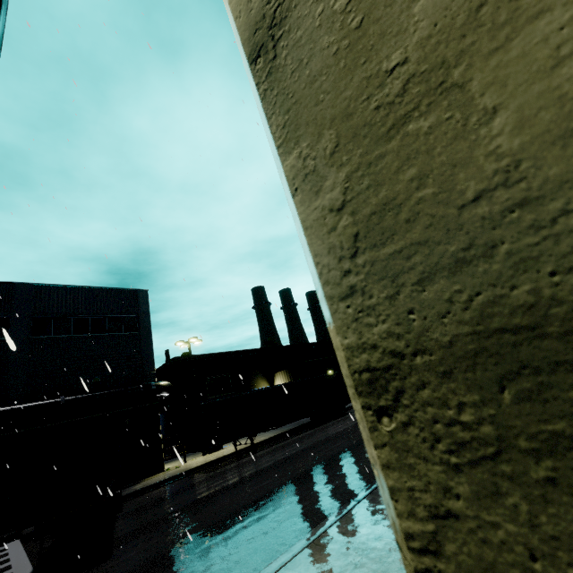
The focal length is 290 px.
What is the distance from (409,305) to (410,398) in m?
0.11

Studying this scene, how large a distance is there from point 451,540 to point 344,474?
37.9 feet

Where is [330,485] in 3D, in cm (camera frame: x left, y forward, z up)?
(-142, 920, -640)

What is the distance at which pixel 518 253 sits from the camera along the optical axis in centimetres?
29

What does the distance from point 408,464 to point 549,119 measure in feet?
1.31

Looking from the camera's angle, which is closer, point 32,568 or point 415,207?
point 415,207

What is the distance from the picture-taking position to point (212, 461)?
19.8 m

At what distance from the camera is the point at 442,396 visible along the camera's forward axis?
33 cm

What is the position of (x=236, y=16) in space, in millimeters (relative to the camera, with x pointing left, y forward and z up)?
(124, 715, 674)

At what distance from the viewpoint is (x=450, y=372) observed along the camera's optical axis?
322mm

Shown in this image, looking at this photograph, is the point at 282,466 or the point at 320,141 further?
the point at 282,466

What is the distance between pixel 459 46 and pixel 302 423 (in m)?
30.2

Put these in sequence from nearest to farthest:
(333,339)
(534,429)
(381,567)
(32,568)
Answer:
(534,429)
(333,339)
(381,567)
(32,568)

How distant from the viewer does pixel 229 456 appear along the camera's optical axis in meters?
20.7

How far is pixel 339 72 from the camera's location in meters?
0.47

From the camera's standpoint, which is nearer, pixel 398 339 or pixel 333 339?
pixel 398 339

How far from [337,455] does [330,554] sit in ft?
28.1

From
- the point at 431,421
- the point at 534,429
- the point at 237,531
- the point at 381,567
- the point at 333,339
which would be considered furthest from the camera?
the point at 237,531

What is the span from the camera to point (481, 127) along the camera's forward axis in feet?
1.04

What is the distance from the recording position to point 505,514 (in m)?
0.28

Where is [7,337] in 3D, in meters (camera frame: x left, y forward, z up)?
(2.03, 2.09, -0.37)

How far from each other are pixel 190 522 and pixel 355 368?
1233 centimetres

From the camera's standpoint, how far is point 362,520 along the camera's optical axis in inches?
229
